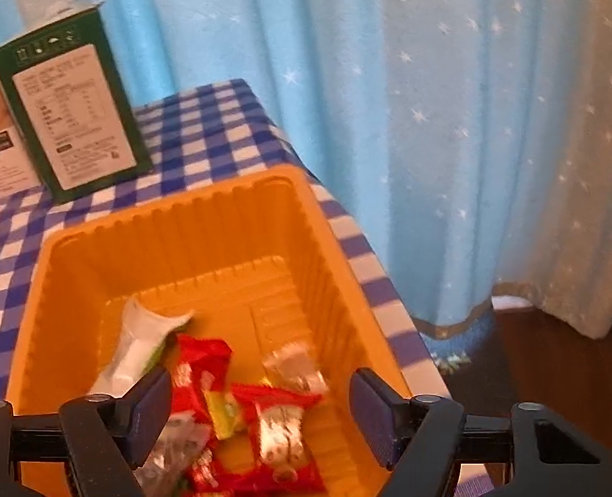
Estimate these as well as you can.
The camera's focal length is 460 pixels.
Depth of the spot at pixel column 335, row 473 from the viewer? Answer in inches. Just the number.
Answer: 9.4
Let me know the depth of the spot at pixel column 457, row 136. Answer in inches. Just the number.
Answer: 31.7
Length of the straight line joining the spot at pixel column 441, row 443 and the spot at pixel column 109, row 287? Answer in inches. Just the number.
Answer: 13.3
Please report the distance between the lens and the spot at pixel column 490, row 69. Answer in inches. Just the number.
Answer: 29.1
